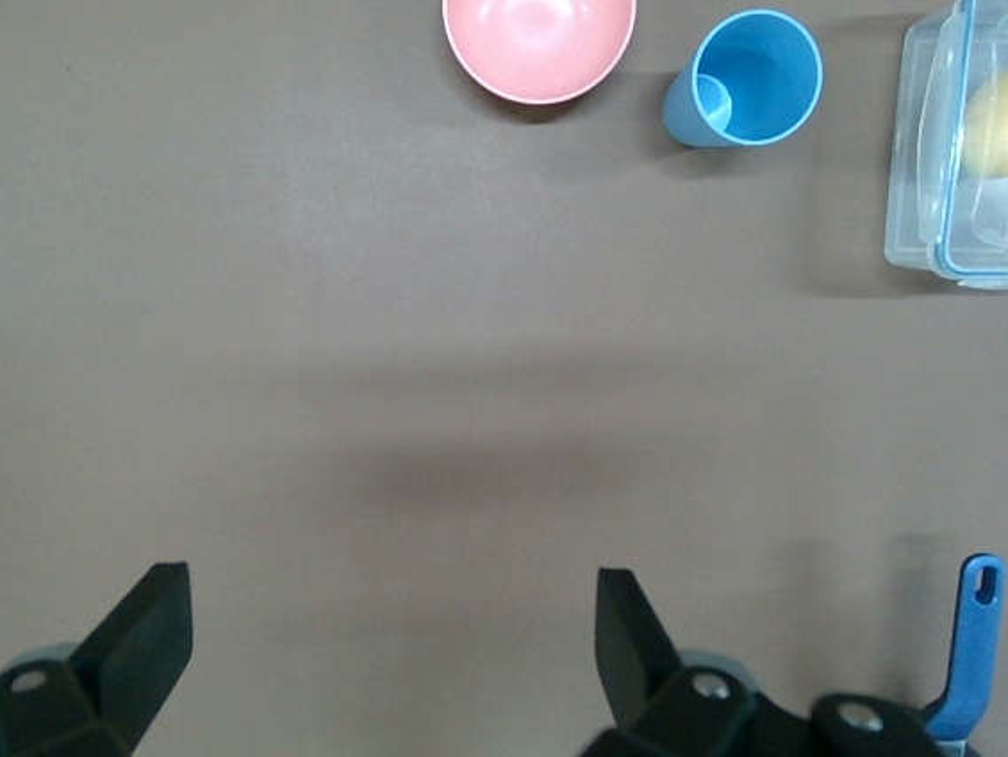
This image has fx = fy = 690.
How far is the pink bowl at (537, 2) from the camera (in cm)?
48.6
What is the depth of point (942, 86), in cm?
48.7
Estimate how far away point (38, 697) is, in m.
0.102
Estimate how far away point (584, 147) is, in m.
0.543
